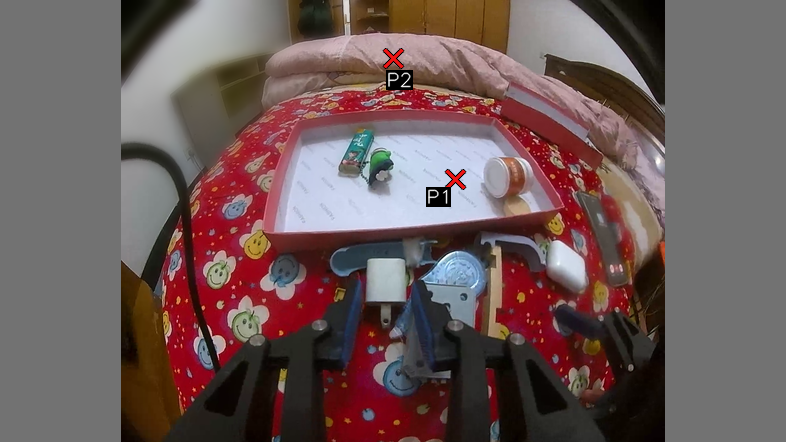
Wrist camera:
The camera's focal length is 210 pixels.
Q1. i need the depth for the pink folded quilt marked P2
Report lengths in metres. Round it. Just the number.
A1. 0.52

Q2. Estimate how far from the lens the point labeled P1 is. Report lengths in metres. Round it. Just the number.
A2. 0.21

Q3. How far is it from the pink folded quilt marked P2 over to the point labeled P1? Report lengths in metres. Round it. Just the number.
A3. 0.62

